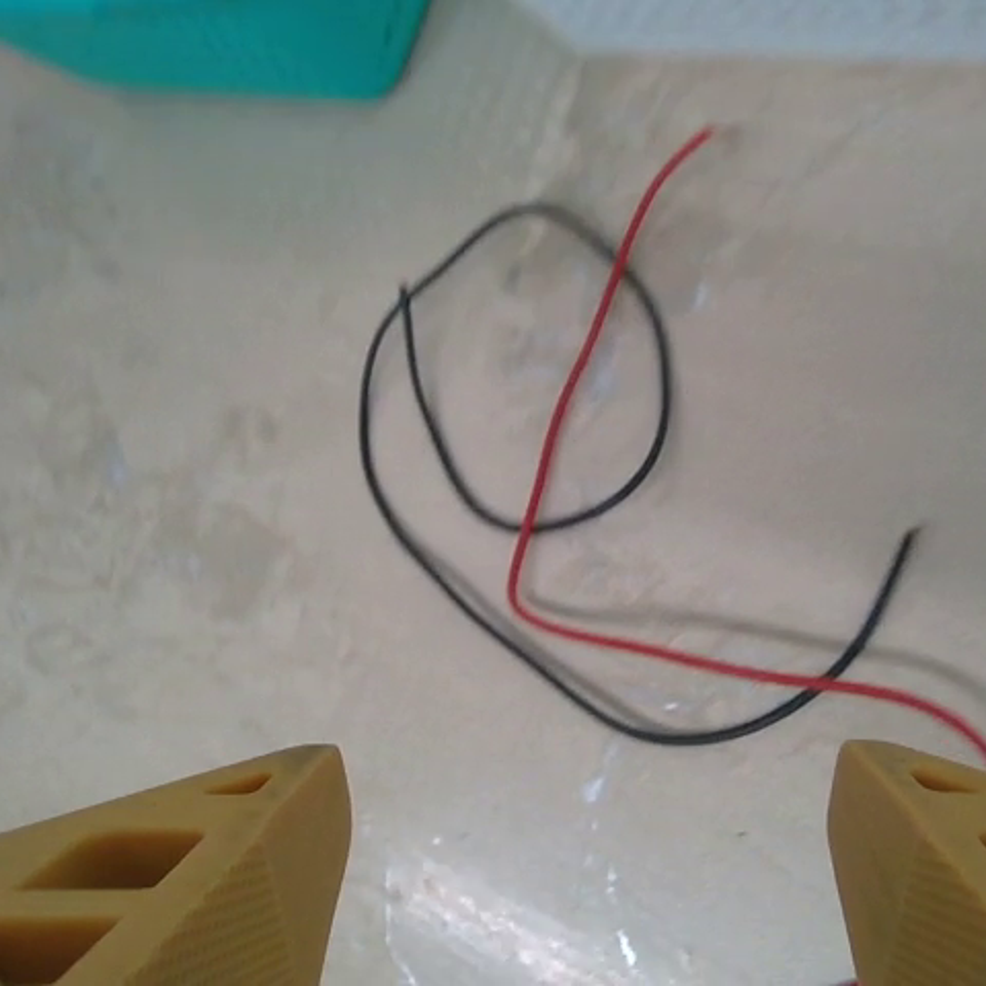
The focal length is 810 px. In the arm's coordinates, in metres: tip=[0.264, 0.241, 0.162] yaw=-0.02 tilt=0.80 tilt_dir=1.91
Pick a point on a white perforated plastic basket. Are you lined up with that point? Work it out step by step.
White perforated plastic basket: at (703, 31)
Spot straight below the gripper: (772, 741)
Gap right in the image ≈ -0.004 m
Gap up in the image ≈ 0.218 m
Image right, in the arm's axes = (cos(yaw), sin(yaw)) = (cos(-0.02), sin(-0.02)) = (1.000, -0.020)
Image up, in the arm's axes = (-sin(yaw), cos(yaw)) = (0.020, 1.000)
Move = gap right · image right + gap up · image up = -0.004 · (1.000, -0.020) + 0.218 · (0.020, 1.000) = (0.000, 0.218) m
New position = tip + move = (0.264, 0.241) + (0.000, 0.218) = (0.264, 0.459) m
Length of the move = √(0.000² + 0.218²) = 0.218 m
Lined up (within 0.02 m)? 0.218 ≥ 0.02, so no
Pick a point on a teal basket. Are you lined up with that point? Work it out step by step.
Teal basket: at (307, 50)
Spot straight below the gripper: (772, 741)
Gap right in the image ≈ -0.147 m
Gap up in the image ≈ 0.240 m
Image right, in the arm's axes = (cos(yaw), sin(yaw)) = (cos(-0.02), sin(-0.02)) = (1.000, -0.020)
Image up, in the arm's axes = (-sin(yaw), cos(yaw)) = (0.020, 1.000)
Move = gap right · image right + gap up · image up = -0.147 · (1.000, -0.020) + 0.240 · (0.020, 1.000) = (-0.142, 0.243) m
New position = tip + move = (0.264, 0.241) + (-0.142, 0.243) = (0.122, 0.484) m
Length of the move = √((-0.142)² + 0.243²) = 0.281 m
Lined up (within 0.02 m)? 0.281 ≥ 0.02, so no
